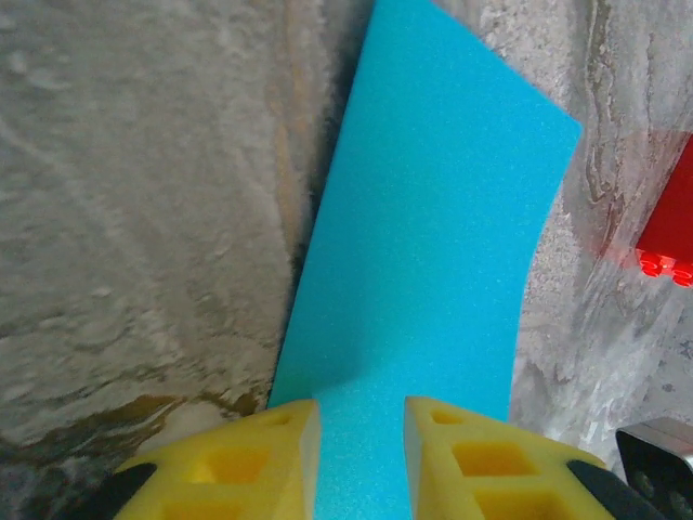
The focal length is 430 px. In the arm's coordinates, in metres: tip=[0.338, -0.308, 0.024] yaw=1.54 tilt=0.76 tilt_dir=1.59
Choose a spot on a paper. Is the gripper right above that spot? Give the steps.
Paper: at (433, 249)
Spot straight below the gripper: (340, 407)
Error right in the image ~ 0.029 m
Error up in the image ~ 0.031 m
Image right, in the arm's axes = (cos(yaw), sin(yaw)) = (cos(1.54), sin(1.54)) = (0.031, 1.000)
Image up, in the arm's axes = (-sin(yaw), cos(yaw)) = (-1.000, 0.031)
Move = error right * image right + error up * image up = 0.029 * (0.031, 1.000) + 0.031 * (-1.000, 0.031) = (-0.030, 0.030) m
New position = tip + move = (0.338, -0.308) + (-0.030, 0.030) = (0.308, -0.278) m
Distance to move = sqrt((-0.030)**2 + 0.030**2) = 0.042 m
Lined up (within 0.02 m)? 0.042 >= 0.02, so no
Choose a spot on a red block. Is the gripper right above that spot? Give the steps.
Red block: at (670, 228)
Spot straight below the gripper: (340, 407)
Error right in the image ~ 0.230 m
Error up in the image ~ -0.009 m, ignoring height (the point only appears above the landing spot because of the viewpoint)
Image right, in the arm's axes = (cos(yaw), sin(yaw)) = (cos(1.54), sin(1.54)) = (0.031, 1.000)
Image up, in the arm's axes = (-sin(yaw), cos(yaw)) = (-1.000, 0.031)
Move = error right * image right + error up * image up = 0.230 * (0.031, 1.000) + (-0.009) * (-1.000, 0.031) = (0.016, 0.230) m
New position = tip + move = (0.338, -0.308) + (0.016, 0.230) = (0.354, -0.078) m
Distance to move = sqrt(0.016**2 + 0.230**2) = 0.231 m
Lined up (within 0.02 m)? 0.231 >= 0.02, so no
